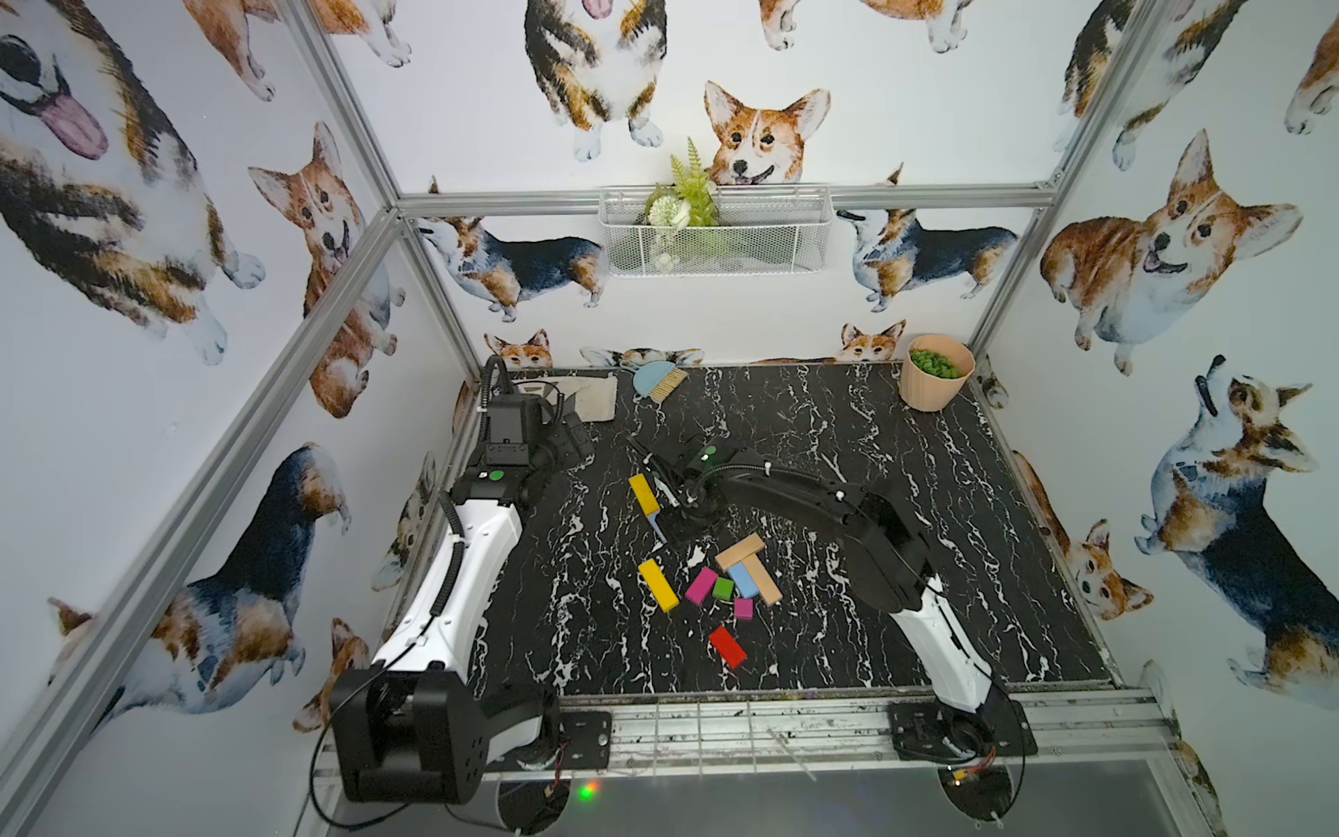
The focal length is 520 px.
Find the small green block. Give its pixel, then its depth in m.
(724, 587), 0.894 m
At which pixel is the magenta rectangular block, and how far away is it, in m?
(697, 592), 0.886 m
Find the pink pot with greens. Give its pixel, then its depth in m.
(936, 369), 1.074 m
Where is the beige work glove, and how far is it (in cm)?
(594, 395), 119.1 cm
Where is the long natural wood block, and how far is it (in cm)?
(740, 552), 94.0 cm
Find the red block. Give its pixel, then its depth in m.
(722, 638), 0.845 m
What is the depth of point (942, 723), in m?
0.748
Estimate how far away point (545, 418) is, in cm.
114.0
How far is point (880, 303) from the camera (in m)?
1.160
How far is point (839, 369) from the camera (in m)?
1.250
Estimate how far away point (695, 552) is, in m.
0.944
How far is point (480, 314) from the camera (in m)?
1.148
